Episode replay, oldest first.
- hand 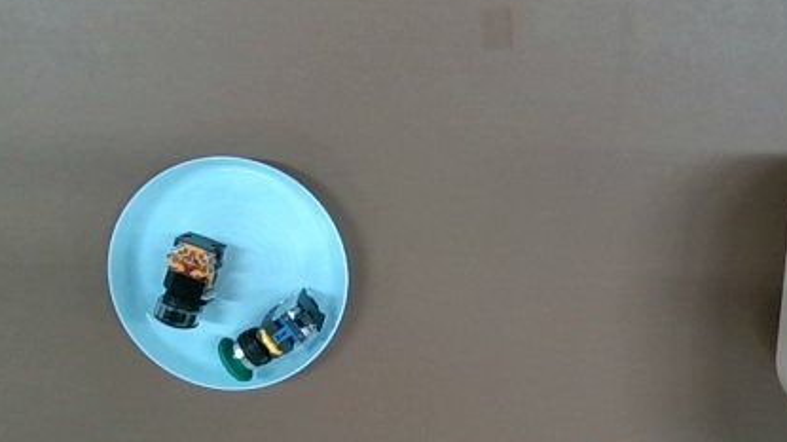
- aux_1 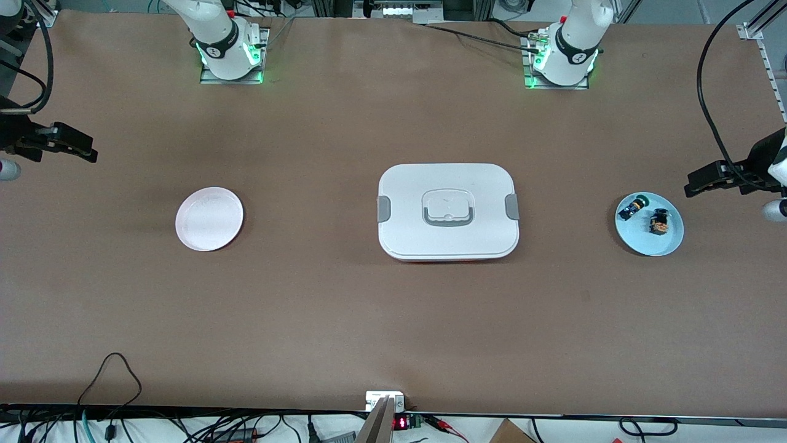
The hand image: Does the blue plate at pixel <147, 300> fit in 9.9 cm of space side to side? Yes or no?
no

